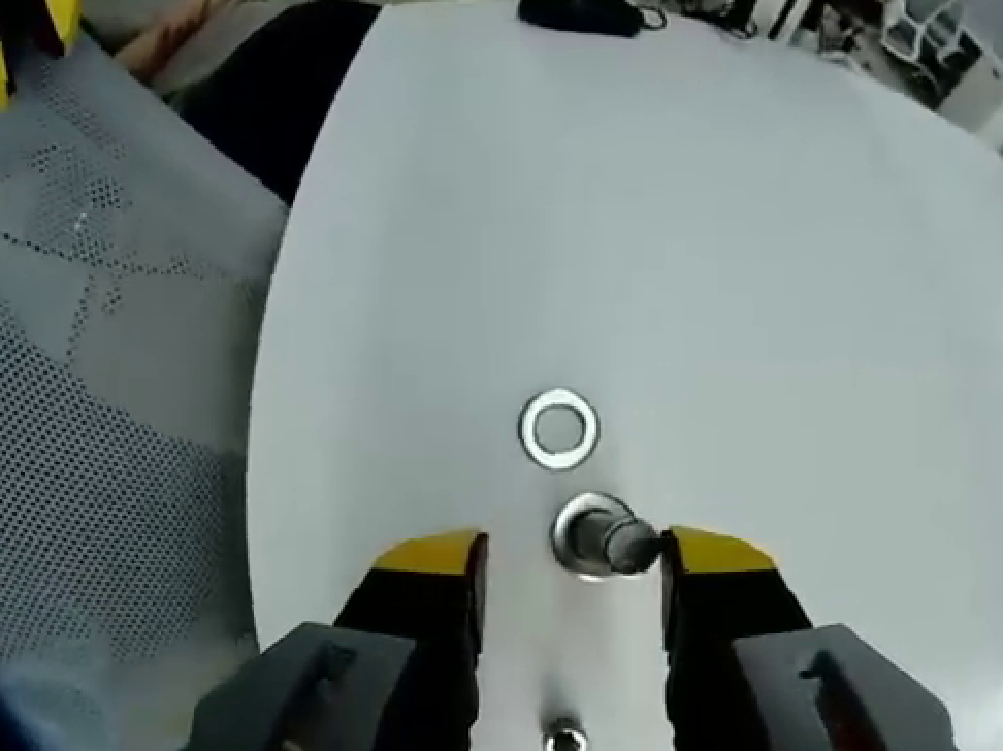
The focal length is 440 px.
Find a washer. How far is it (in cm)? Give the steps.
Position in the image: (558, 397)
Edges: (559, 388), (559, 469)
Apparent size = 469 − 388 = 81 px
Physical size ≈ 3.6 cm
Distance = focal length × physical size / apparent size = 440 × 3.6 / 81 = 19.6 cm
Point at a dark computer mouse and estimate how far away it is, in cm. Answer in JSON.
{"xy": [580, 9], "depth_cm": 29.7}
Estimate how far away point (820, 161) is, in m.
0.288
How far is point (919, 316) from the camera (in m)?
0.247
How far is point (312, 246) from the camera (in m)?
0.216
